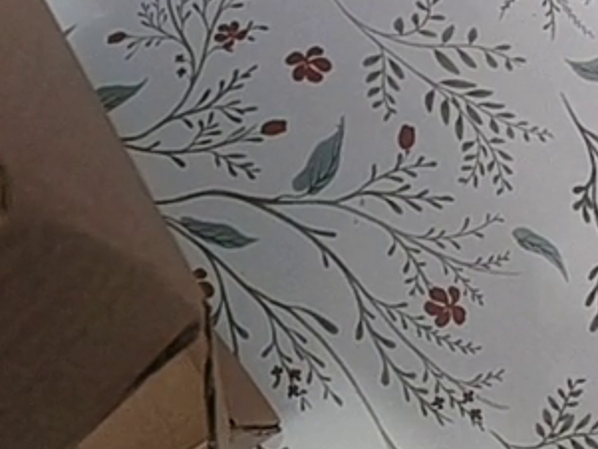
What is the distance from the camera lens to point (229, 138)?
9.94 inches

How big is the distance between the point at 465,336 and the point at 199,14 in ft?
0.542

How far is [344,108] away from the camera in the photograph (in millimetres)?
250

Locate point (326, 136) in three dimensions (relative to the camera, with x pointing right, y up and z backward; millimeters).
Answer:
(10, 32, -248)

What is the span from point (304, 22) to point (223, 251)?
9.7 cm

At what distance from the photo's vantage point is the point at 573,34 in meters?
0.247

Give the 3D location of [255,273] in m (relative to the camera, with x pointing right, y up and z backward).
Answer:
(-0.015, -0.017, -0.236)

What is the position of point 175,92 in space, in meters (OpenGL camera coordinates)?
(-0.048, 0.052, -0.261)

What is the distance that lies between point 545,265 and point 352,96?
0.093 metres

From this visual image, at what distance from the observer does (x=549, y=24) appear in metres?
0.249

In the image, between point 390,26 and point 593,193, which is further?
point 390,26

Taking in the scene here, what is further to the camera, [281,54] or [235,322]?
[281,54]

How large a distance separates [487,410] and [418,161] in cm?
8.9

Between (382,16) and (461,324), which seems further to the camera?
(382,16)

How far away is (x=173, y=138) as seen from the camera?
256mm

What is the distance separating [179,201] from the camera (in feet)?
0.813

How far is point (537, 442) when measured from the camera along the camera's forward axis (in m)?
0.207

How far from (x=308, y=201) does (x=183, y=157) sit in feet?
0.168

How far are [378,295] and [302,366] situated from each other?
0.114 feet

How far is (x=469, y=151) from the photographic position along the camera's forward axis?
0.239 meters

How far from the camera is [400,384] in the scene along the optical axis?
21.9 centimetres
